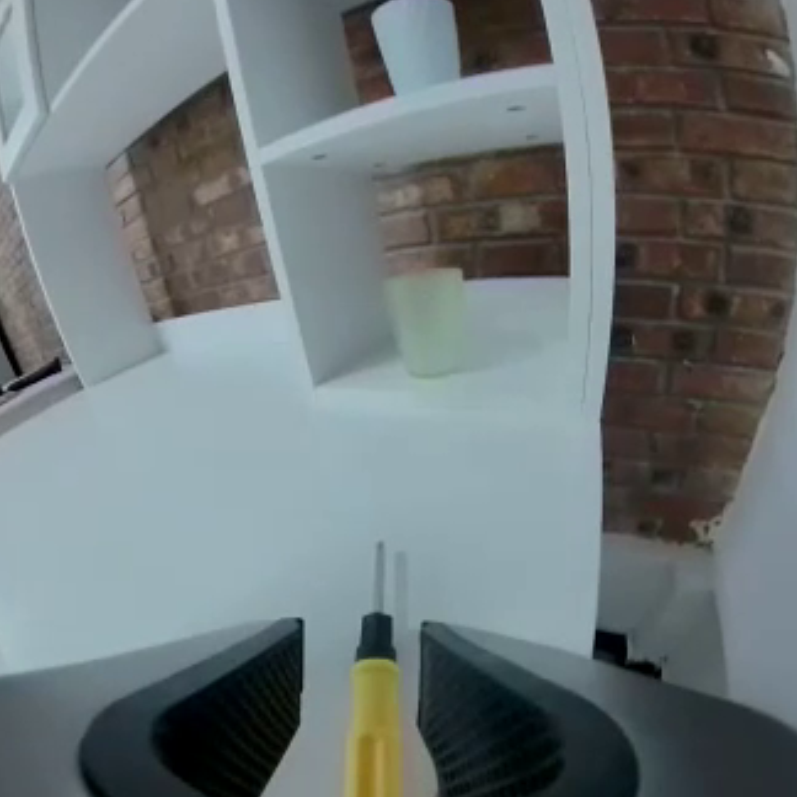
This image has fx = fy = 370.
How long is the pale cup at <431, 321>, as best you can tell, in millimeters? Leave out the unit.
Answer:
104
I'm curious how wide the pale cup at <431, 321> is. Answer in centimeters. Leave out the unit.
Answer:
7.3
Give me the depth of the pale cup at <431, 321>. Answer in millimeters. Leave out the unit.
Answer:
344
